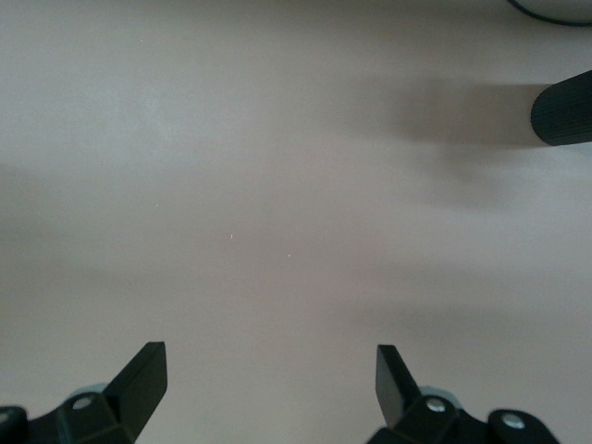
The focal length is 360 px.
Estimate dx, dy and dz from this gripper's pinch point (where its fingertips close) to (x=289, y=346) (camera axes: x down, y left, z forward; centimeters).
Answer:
(15.0, 0.3, 44.5)

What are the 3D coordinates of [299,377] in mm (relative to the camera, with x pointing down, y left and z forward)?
(267, -2, 616)

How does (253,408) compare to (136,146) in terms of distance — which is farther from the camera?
(253,408)

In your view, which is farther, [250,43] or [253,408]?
[253,408]

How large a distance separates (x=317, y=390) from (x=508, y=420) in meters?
0.576

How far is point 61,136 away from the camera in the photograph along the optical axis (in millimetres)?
562

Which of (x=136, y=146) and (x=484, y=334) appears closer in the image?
(x=136, y=146)

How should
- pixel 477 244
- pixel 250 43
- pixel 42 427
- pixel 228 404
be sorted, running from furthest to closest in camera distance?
pixel 228 404, pixel 477 244, pixel 250 43, pixel 42 427

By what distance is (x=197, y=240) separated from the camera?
584 millimetres

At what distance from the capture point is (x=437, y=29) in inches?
21.08

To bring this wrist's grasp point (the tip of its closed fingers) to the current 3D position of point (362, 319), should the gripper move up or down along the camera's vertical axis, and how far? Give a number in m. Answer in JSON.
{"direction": "down", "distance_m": 0.102}

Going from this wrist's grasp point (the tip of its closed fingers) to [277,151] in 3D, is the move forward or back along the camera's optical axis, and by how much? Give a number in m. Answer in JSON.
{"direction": "forward", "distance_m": 0.399}

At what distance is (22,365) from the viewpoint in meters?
0.617

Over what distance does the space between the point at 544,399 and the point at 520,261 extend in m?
0.254

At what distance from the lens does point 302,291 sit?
59.5cm

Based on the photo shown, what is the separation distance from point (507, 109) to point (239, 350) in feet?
1.912

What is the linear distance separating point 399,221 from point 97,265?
50.2 cm

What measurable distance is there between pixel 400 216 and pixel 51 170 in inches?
22.32

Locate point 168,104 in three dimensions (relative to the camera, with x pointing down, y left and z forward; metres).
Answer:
(-0.186, 0.202, 0.554)

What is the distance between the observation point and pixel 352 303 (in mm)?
597

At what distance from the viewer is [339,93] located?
0.550 m

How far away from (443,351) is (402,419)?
57.6cm

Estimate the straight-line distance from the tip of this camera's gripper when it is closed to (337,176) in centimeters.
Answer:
43.2

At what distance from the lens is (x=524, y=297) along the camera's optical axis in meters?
0.593

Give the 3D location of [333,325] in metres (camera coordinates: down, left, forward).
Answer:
(0.171, -0.059, 0.602)

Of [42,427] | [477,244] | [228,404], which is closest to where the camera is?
[42,427]

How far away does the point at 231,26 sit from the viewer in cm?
53.8
